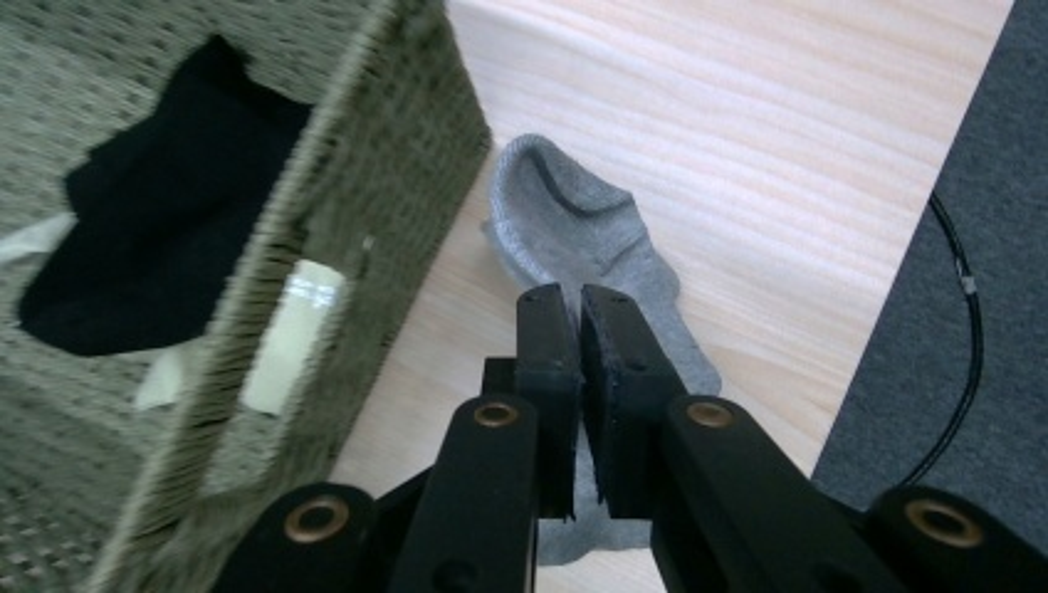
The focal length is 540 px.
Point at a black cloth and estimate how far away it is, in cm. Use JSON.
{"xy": [169, 189], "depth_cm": 22.7}
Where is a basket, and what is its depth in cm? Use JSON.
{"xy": [132, 505], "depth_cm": 13.5}
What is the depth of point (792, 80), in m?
0.244
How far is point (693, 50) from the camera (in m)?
0.251
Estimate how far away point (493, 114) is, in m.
0.260
